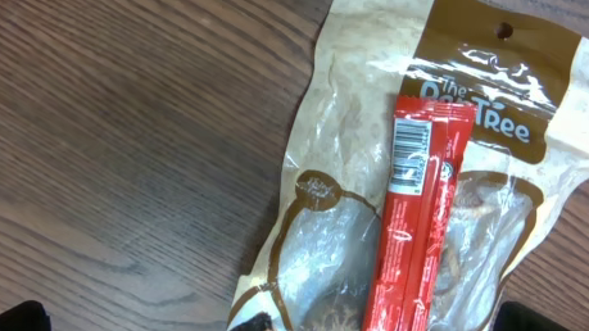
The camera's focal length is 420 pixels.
Input: At what distance from the camera does the surface at (96, 284) appear?
Output: 238 mm
Input: At what distance from the camera does the surface at (298, 329) appear?
Output: 225 mm
Input: At what distance from the camera does the surface at (231, 303) appear?
Output: 241 mm
Input: At what distance from the camera does the surface at (141, 277) appear?
Output: 237 mm
Input: At what distance from the camera does the surface at (134, 325) appear?
Output: 245 mm
Input: At what distance from the camera does the surface at (524, 33) appear?
Output: 196 mm
Input: Give the depth of the surface at (81, 211) relative to the camera.
Output: 227 mm
Input: How far are the surface at (134, 325) and the surface at (231, 303) from each other?
Output: 63 mm
